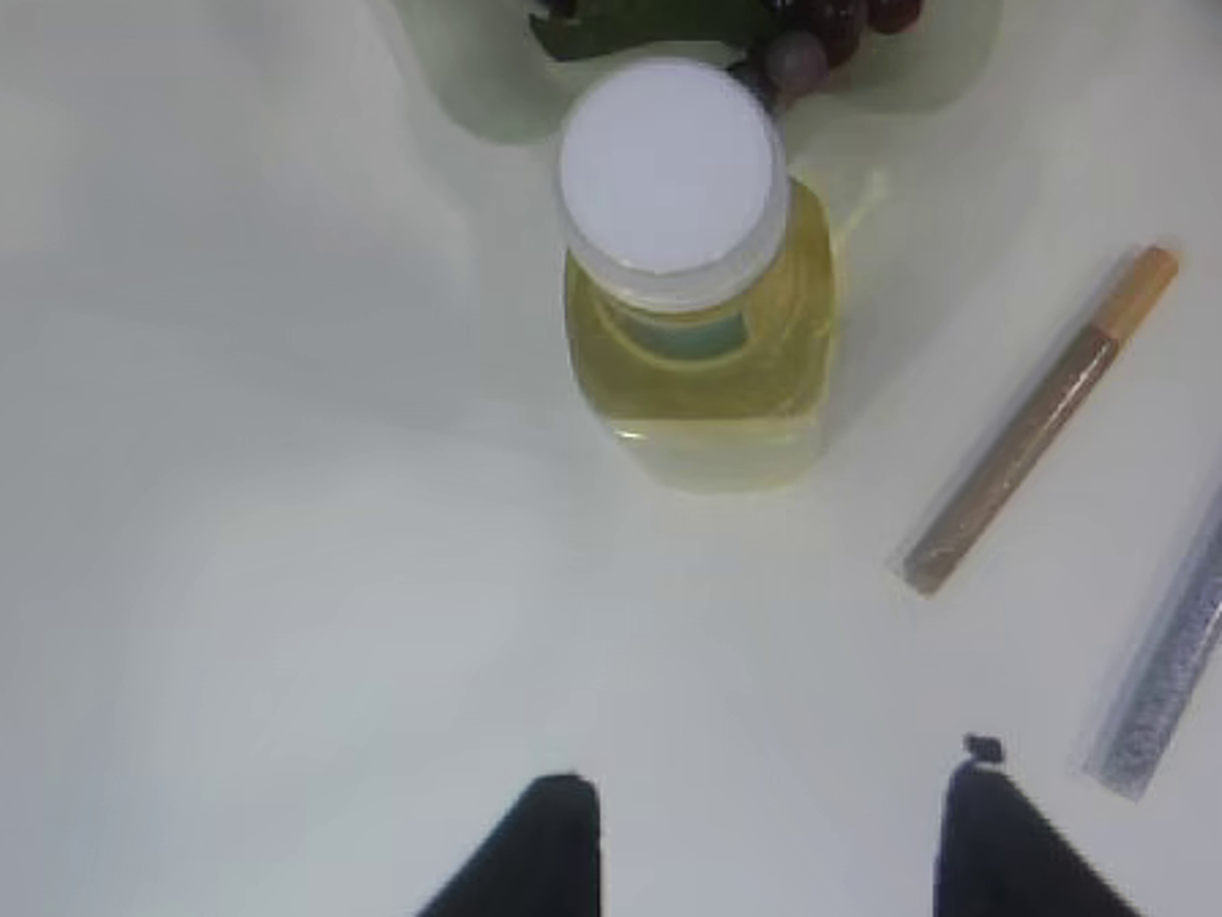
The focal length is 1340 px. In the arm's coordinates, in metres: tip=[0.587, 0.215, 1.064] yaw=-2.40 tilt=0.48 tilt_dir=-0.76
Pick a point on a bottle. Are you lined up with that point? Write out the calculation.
Bottle: at (702, 298)
Spot straight below the gripper: (788, 722)
Offset right in the picture ~ -0.014 m
Offset up in the picture ~ 0.082 m
Picture right, in the arm's axes = (cos(yaw), sin(yaw)) = (cos(-2.40), sin(-2.40)) = (-0.737, -0.675)
Picture up, in the arm's axes = (-sin(yaw), cos(yaw)) = (0.675, -0.737)
Move = offset right * picture right + offset up * picture up = -0.014 * (-0.737, -0.675) + 0.082 * (0.675, -0.737) = (0.066, -0.051) m
New position = tip + move = (0.587, 0.215) + (0.066, -0.051) = (0.653, 0.164) m
Distance to move = sqrt(0.066**2 + (-0.051)**2) = 0.083 m
Lined up (within 0.02 m)? 0.083 >= 0.02, so no
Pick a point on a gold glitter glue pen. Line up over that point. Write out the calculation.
Gold glitter glue pen: at (1089, 353)
Spot straight below the gripper: (788, 722)
Offset right in the picture ~ 0.093 m
Offset up in the picture ~ 0.114 m
Picture right, in the arm's axes = (cos(yaw), sin(yaw)) = (cos(-2.40), sin(-2.40)) = (-0.737, -0.675)
Picture up, in the arm's axes = (-sin(yaw), cos(yaw)) = (0.675, -0.737)
Move = offset right * picture right + offset up * picture up = 0.093 * (-0.737, -0.675) + 0.114 * (0.675, -0.737) = (0.008, -0.147) m
New position = tip + move = (0.587, 0.215) + (0.008, -0.147) = (0.595, 0.068) m
Distance to move = sqrt(0.008**2 + (-0.147)**2) = 0.147 m
Lined up before moving (within 0.02 m)? 0.147 >= 0.02, so no
